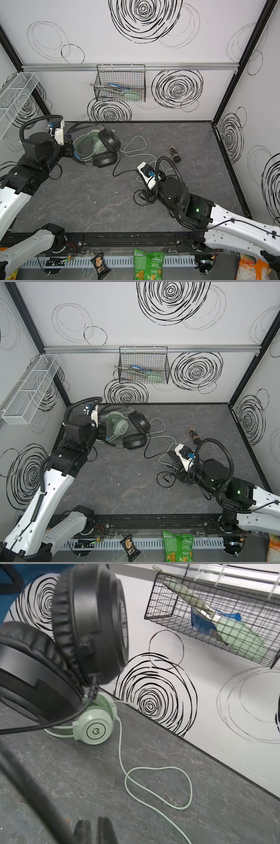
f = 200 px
Of the point at (37,567) and the point at (274,608), the one with the larger depth is the point at (274,608).
Of the point at (237,693) and the point at (61,813), the one with the larger depth is the point at (237,693).
The distance between the lens and the point at (183,724) is 73.0cm.
